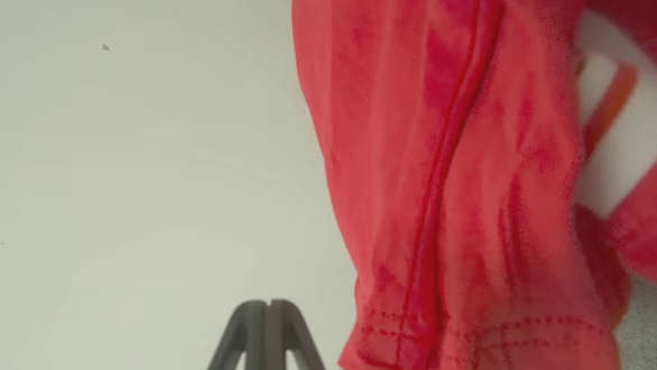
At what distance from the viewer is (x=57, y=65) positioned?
52.1 cm

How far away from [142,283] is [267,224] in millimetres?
147

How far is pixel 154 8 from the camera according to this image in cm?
52.8

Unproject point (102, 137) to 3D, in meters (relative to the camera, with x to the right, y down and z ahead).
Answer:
(-0.223, -0.047, 0.537)

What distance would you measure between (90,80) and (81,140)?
59mm

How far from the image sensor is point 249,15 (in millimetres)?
544

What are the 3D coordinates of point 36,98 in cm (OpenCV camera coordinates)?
(-28.2, -8.4, 52.2)

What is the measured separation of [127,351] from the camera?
57.4 cm

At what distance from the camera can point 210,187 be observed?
1.847ft

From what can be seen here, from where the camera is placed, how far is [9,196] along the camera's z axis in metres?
0.531

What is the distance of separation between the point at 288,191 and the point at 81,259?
0.228 meters

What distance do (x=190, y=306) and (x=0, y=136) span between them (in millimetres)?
254

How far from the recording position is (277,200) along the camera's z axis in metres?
0.578

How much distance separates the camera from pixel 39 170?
532 mm

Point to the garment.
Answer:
(499, 146)
